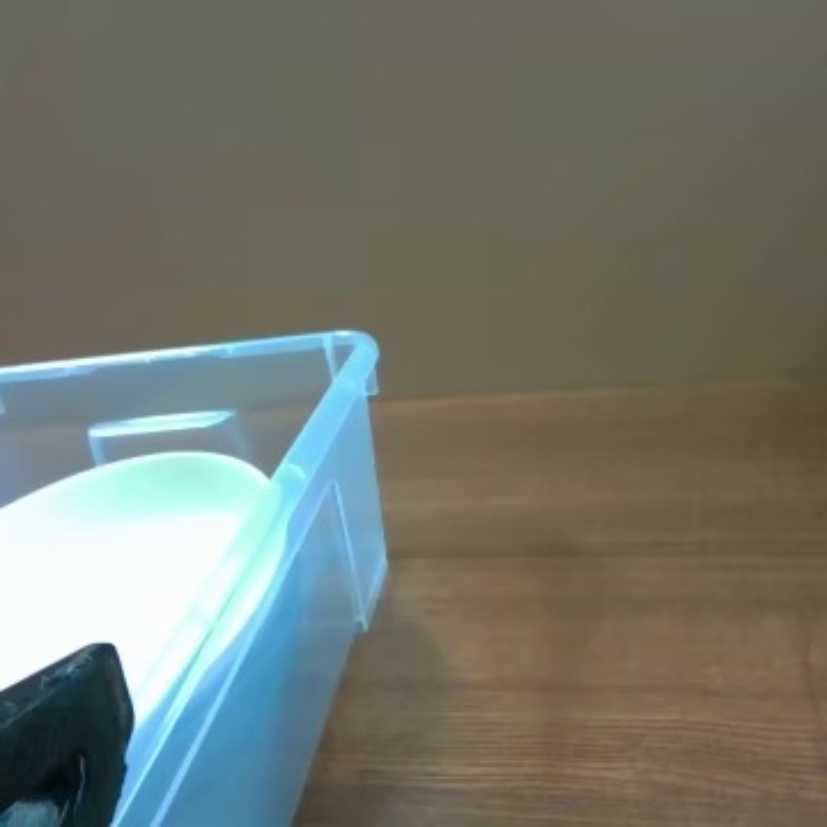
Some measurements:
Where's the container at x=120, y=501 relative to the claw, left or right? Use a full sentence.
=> Compared with the jaws, the container is off to the left.
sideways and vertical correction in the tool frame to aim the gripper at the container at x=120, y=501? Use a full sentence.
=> It's 205 mm left and 136 mm down in the gripper's frame.
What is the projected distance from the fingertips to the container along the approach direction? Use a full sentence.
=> To be level with the container, the gripper must still advance 264 mm.
